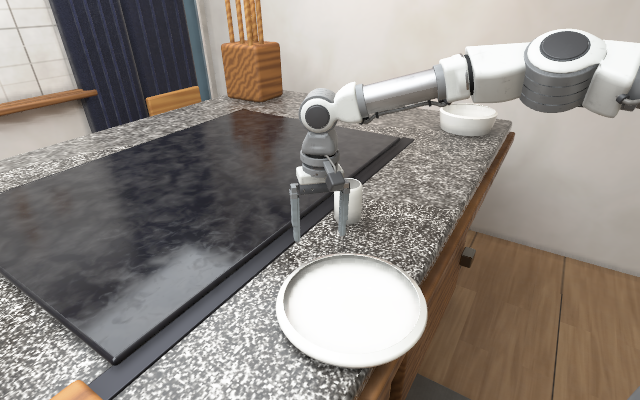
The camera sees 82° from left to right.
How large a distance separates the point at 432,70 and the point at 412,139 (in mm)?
862

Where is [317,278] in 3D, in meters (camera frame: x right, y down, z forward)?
(-0.005, 0.154, 0.718)

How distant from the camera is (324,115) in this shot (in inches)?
22.52

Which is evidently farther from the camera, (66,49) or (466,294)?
(66,49)

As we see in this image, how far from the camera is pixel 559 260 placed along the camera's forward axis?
2.217 m

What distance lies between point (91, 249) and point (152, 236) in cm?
12.3

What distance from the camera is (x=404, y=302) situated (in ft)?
2.161

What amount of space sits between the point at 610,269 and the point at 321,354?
2330 millimetres

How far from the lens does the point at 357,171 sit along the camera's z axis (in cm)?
112.0

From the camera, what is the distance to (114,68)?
2401 millimetres

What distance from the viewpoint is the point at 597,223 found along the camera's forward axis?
2076 mm

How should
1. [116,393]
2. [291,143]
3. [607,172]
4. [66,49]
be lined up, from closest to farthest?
[116,393] < [291,143] < [607,172] < [66,49]

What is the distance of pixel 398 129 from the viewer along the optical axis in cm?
150.6

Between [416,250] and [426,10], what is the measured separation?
180.5 cm

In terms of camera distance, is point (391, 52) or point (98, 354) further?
point (391, 52)

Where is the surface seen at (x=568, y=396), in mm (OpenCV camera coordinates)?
(1001, 791, 1474)

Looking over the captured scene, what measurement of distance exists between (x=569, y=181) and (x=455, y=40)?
102.3 cm

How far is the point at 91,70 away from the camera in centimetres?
227.4

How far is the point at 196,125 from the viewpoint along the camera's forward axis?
158.5 cm

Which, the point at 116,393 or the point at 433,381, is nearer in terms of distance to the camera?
the point at 116,393

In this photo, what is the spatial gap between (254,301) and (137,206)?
0.481 metres

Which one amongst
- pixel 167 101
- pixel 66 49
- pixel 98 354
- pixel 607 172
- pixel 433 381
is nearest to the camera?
pixel 98 354

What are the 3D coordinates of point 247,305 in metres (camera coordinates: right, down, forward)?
(-0.131, 0.191, 0.663)
